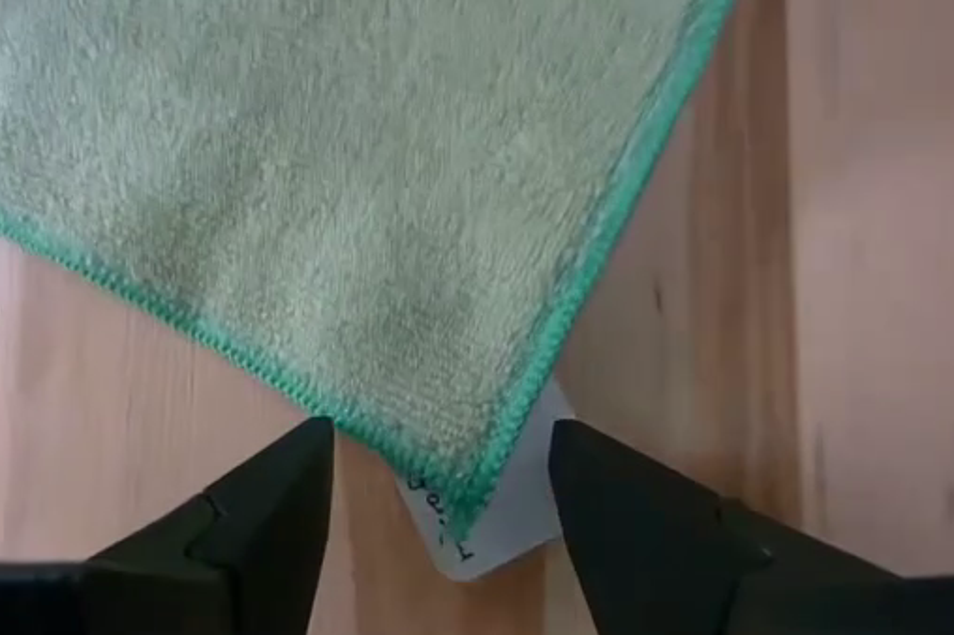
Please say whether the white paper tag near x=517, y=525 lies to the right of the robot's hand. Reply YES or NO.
YES

